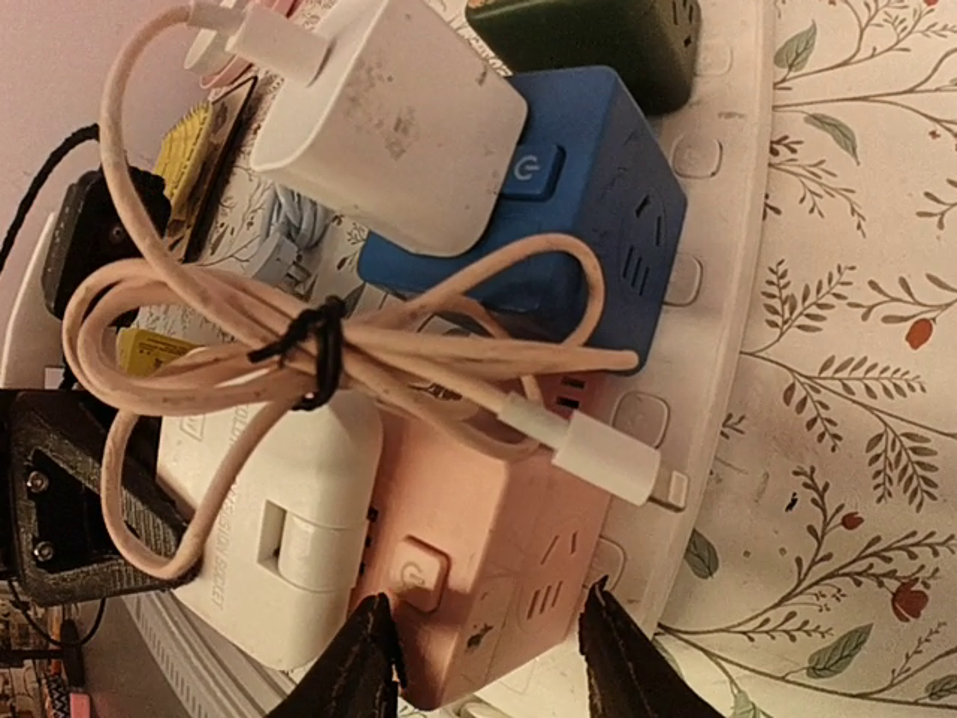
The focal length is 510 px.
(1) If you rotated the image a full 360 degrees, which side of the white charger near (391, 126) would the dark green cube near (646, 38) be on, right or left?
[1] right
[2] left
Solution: 1
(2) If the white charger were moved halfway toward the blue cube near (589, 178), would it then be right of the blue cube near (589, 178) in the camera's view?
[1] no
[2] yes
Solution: 1
